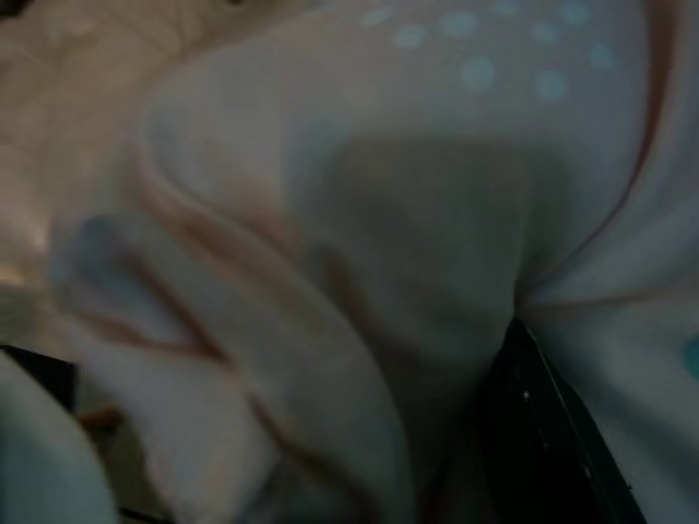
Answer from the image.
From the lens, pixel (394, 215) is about 7.5 centimeters away.
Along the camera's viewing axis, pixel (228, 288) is 7.5 centimeters out.
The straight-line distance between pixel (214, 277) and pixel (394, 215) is 3.2 centimeters.
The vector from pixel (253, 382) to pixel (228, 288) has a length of 1.6 centimeters.
